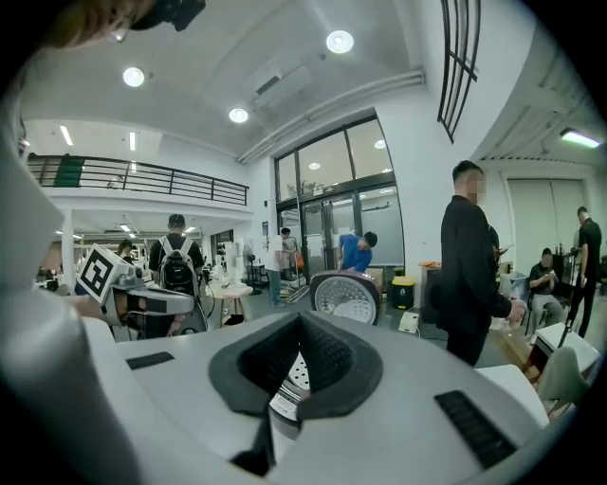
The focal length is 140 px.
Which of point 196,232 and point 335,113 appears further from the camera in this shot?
point 196,232

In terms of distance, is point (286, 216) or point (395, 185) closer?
point (395, 185)

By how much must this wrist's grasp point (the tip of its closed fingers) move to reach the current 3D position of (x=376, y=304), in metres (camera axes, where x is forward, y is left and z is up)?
(0.298, -0.245, -0.156)

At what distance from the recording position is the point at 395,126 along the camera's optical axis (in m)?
2.333

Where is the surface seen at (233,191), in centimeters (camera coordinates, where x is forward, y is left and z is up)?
(456.9, 234.5, 165.3)

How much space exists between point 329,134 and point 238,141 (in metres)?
3.046

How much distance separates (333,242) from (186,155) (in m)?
4.910

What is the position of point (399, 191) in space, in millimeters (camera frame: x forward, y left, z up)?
(2459, -1962, 953)

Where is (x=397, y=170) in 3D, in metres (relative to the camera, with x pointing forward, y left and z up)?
(2.442, -1.972, 1.423)

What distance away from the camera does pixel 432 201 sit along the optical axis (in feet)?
6.771

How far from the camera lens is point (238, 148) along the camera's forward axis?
4431 millimetres

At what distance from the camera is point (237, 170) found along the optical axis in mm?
4710

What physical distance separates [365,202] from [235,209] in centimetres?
385.3

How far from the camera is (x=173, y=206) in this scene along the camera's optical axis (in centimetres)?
288.1

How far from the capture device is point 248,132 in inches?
151.97

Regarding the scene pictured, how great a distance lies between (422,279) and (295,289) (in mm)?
2927

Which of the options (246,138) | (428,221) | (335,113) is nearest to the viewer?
(428,221)

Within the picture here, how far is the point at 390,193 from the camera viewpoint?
9.091 ft

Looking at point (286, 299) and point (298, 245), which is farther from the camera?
point (298, 245)

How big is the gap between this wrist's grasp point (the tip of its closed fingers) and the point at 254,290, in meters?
4.271

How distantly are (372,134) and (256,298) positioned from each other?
5.064 meters

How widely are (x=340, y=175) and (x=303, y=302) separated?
10.598 ft

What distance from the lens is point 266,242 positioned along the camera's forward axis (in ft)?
14.598

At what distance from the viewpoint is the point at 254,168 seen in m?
4.884

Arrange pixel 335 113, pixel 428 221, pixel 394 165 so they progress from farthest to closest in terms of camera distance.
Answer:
pixel 335 113
pixel 394 165
pixel 428 221

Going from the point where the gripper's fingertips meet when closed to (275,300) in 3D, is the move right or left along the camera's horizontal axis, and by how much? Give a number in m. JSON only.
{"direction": "left", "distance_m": 0.555}

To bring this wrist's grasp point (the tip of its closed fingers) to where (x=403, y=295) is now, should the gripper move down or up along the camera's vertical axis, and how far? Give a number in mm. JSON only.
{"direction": "down", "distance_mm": 942}
